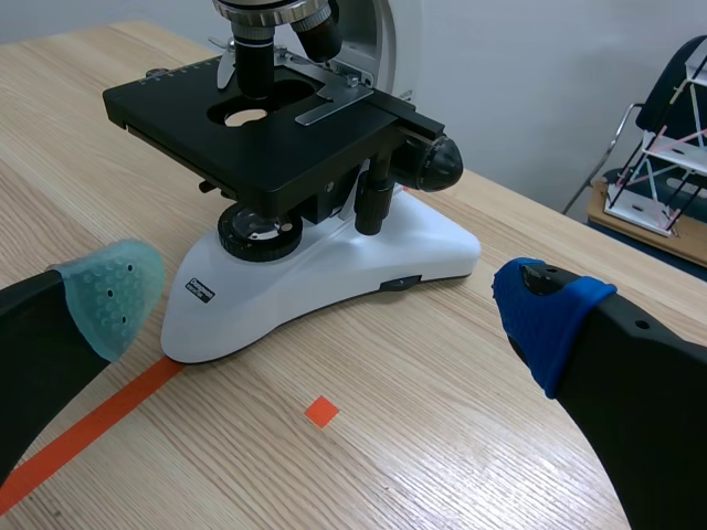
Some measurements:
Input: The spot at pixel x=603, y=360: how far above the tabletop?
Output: about 24.8 cm
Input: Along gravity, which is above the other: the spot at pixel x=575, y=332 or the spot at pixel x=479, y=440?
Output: the spot at pixel x=575, y=332
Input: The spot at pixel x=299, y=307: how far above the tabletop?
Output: about 2.7 cm
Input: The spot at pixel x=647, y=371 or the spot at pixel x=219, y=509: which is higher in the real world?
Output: the spot at pixel x=647, y=371
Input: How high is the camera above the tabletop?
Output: about 31.3 cm
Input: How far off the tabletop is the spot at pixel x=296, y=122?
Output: about 18.7 cm
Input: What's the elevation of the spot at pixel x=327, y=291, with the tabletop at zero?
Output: about 3.3 cm
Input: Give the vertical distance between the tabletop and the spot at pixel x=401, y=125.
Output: about 18.2 cm
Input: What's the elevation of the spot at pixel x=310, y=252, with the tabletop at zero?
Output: about 6.9 cm
